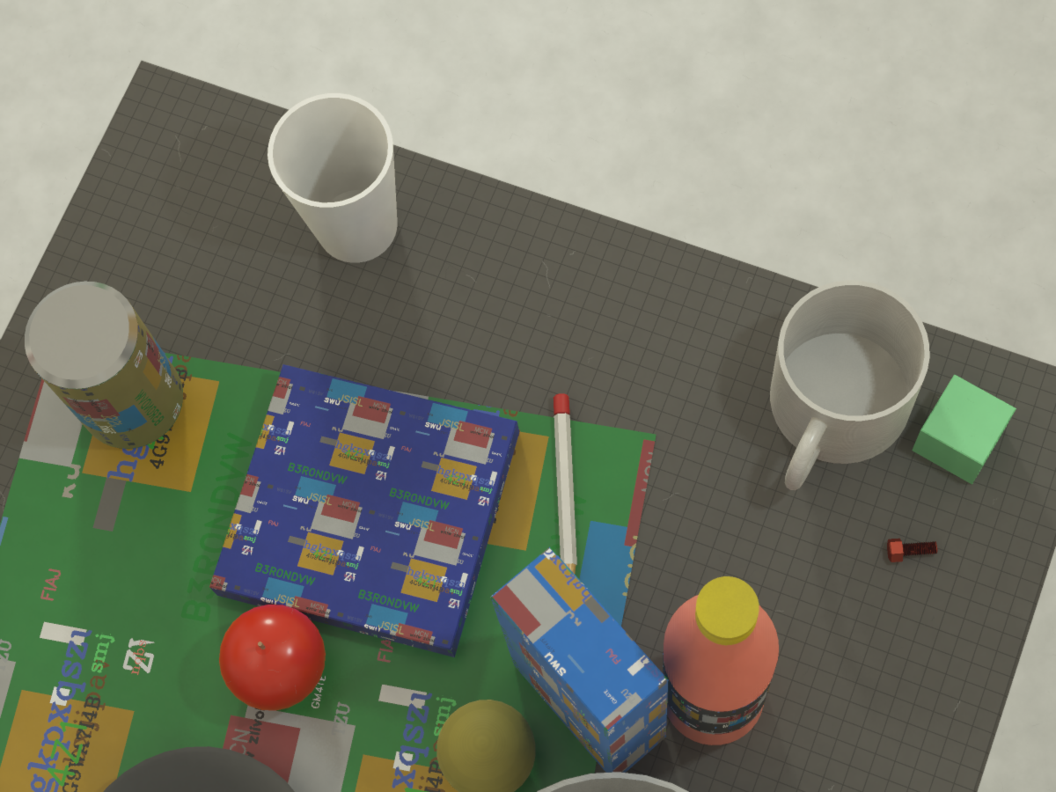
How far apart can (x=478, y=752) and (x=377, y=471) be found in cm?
19.0

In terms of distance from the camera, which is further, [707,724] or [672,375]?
[672,375]

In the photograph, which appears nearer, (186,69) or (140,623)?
(140,623)

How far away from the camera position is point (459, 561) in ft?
3.79

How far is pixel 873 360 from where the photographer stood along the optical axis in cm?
120.2

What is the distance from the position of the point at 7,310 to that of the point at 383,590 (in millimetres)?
1225

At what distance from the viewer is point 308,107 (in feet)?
3.83

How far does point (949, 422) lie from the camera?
3.766 feet

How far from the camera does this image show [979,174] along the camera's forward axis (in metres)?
2.22

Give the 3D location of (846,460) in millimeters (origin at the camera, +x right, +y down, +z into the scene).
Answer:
(193, 39, 1180)

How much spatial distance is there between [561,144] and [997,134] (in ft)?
1.65

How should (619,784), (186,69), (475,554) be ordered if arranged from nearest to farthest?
1. (619,784)
2. (475,554)
3. (186,69)

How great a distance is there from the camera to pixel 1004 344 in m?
2.16

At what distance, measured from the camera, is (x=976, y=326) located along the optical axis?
7.103 ft

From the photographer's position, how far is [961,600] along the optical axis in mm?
1155

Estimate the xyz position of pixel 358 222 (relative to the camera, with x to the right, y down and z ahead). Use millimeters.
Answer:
(-103, -105, 1177)

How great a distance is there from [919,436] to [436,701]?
0.33 meters

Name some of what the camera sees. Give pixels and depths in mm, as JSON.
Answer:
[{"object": "mug", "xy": [847, 374], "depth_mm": 1200}, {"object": "pencil", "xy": [565, 480], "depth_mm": 1183}]
